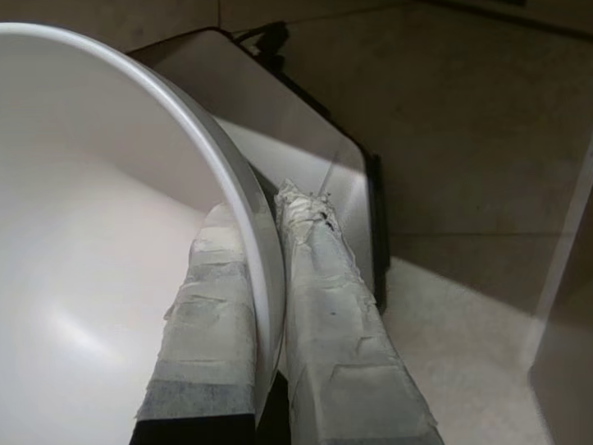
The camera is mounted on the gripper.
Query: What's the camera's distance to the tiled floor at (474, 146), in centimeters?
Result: 75.3 cm
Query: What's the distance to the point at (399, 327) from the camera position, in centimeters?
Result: 76.7 cm
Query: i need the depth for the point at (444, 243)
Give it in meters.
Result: 0.758 m
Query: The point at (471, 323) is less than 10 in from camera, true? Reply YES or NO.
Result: NO
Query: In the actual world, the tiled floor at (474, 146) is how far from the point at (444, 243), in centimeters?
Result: 13.6 cm
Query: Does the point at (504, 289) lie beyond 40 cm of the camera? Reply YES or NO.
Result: YES
